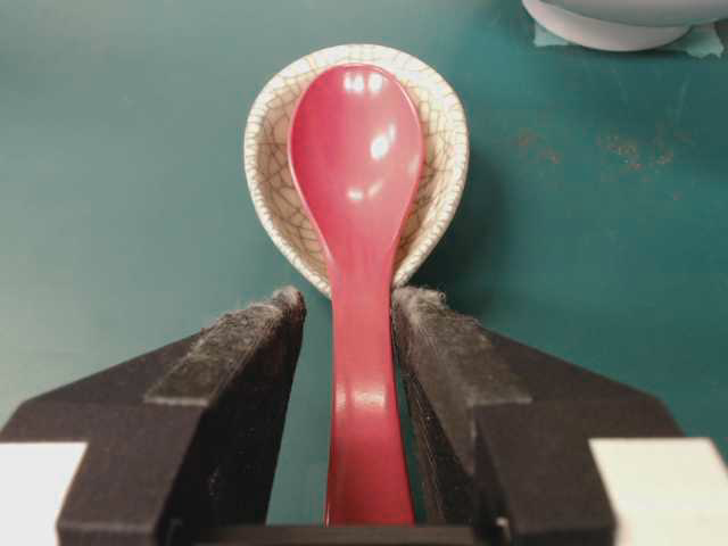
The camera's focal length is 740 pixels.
Operator: From the spoon at (355,193), how far is the spot at pixel (549,213)? I need it in centimetres. No need to be exact.
Robot: 6 centimeters
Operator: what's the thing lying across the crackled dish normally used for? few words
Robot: scooping or eating food
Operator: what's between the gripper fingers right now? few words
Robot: the red spoon's handle
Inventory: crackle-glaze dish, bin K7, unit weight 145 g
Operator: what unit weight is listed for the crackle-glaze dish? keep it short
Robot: 145 g
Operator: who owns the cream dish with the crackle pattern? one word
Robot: Unknown
